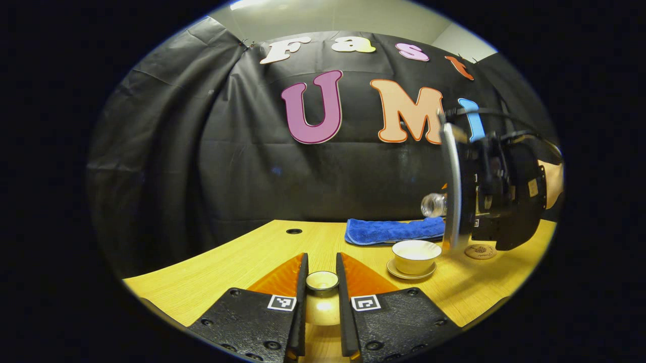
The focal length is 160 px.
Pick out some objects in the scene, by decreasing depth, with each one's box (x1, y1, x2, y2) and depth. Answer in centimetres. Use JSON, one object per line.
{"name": "purple letter", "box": [281, 70, 343, 144], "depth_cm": 58.5}
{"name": "orange letter", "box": [370, 79, 442, 144], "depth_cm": 48.2}
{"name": "blue towel", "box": [345, 217, 445, 246], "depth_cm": 39.2}

